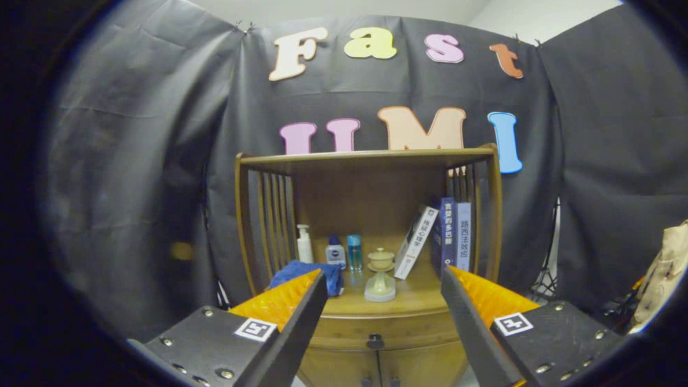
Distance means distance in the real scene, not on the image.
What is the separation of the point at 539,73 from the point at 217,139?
1644 mm

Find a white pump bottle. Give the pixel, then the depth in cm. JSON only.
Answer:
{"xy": [304, 244], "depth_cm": 70.1}

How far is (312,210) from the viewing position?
787mm

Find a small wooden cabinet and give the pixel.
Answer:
(379,370)

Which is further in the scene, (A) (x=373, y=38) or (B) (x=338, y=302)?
(A) (x=373, y=38)

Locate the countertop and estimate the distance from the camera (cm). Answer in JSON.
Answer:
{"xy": [414, 297], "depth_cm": 47.8}

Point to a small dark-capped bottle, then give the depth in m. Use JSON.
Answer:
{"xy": [335, 250], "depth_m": 0.708}

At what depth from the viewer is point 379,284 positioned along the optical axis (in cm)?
50.2

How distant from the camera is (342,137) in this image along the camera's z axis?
2.600ft

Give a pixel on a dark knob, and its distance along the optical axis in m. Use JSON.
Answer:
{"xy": [375, 342], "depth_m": 0.393}

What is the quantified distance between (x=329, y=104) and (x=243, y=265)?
0.78 m

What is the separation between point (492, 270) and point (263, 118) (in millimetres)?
945

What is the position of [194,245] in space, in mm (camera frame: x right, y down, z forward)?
(-605, 237, 728)

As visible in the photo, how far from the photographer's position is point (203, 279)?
710 mm

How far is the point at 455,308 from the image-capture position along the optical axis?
0.10 metres

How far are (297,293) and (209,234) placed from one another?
84.4 cm

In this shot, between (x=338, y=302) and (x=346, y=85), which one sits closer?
(x=338, y=302)

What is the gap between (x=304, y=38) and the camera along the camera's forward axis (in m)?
0.80

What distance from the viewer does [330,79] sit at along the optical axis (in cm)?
79.9

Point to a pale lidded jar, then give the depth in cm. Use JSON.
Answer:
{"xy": [379, 275], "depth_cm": 53.7}

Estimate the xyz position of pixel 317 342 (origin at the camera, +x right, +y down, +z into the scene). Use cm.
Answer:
(-8.5, 40.6, 42.5)

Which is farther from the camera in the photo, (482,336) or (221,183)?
(221,183)

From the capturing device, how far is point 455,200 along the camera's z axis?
0.52 metres
